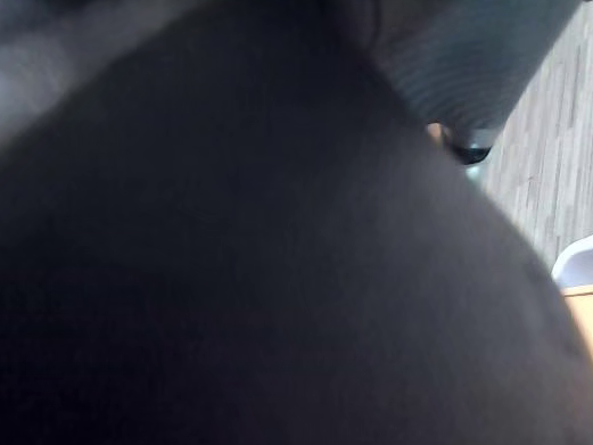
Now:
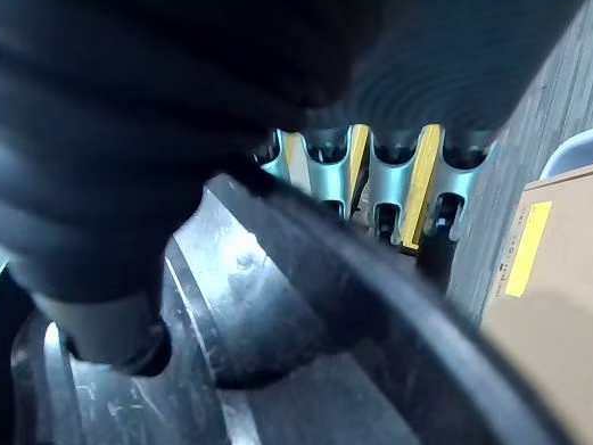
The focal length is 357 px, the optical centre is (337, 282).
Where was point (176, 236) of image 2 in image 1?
out of view
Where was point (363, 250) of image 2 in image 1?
moved
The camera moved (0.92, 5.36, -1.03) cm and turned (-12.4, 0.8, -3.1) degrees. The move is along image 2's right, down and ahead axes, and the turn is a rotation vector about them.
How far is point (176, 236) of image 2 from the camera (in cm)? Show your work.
Match in image 1: out of view, so can't triangulate
Depth by eye ~ 13.0 cm
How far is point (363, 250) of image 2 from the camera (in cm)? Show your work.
Match in image 1: it moved, so can't triangulate
Depth by eye ~ 7.7 cm
